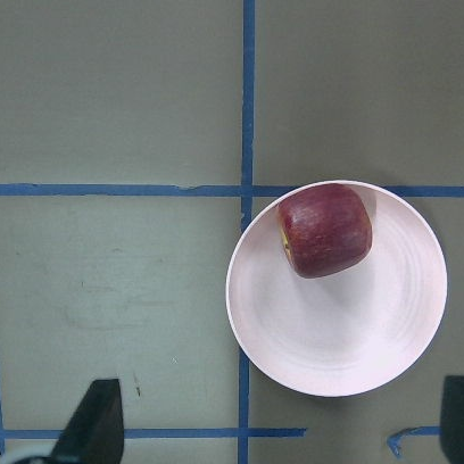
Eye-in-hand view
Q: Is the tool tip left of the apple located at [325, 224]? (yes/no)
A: yes
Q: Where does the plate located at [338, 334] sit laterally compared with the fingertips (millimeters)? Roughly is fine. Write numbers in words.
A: right: seventy-one millimetres
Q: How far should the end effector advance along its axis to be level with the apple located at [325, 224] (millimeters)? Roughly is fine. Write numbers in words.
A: two hundred fifty-six millimetres
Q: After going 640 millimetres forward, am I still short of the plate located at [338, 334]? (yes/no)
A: no
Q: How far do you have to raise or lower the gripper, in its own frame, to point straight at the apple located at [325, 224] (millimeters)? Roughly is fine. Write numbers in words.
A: up: fifteen millimetres
